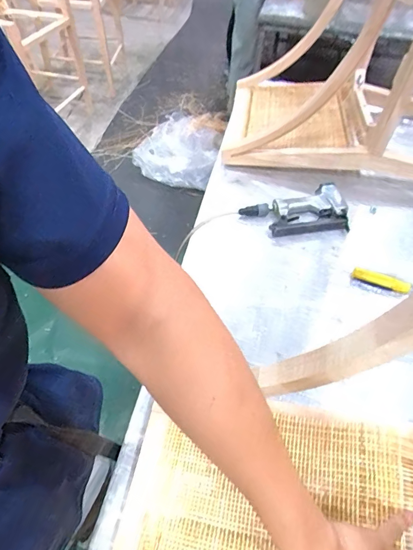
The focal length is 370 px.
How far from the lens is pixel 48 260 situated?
0.212m

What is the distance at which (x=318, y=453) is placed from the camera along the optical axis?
0.478 m

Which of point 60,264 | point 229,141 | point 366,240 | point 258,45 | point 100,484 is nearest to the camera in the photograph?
point 60,264

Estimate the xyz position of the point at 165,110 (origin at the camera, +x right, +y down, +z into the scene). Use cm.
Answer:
(-30.1, -119.4, 268.0)

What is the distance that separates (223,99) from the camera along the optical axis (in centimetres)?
254.9

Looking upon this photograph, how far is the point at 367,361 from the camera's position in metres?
0.384

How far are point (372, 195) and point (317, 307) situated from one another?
401 mm

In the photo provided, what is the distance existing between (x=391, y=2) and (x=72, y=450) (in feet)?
5.439

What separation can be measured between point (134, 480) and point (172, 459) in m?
0.058

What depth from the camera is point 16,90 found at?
19.2 centimetres

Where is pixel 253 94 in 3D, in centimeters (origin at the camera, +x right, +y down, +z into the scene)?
(14.9, -57.0, 116.7)

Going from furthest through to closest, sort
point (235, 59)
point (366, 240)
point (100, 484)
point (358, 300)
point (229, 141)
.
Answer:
point (235, 59)
point (229, 141)
point (366, 240)
point (358, 300)
point (100, 484)

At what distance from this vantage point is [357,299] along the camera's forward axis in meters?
0.724

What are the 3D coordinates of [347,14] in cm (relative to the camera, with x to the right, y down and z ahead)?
(60.5, -112.0, 158.7)

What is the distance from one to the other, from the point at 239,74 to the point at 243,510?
229.8 centimetres

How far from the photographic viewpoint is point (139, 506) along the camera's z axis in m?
0.487

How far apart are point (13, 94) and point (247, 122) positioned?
3.291 ft

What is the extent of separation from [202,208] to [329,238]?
0.298m

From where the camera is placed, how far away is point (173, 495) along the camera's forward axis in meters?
0.487

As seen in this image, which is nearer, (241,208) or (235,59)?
(241,208)

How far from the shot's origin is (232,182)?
0.965m

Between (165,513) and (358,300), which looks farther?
(358,300)

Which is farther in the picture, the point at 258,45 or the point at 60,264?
the point at 258,45
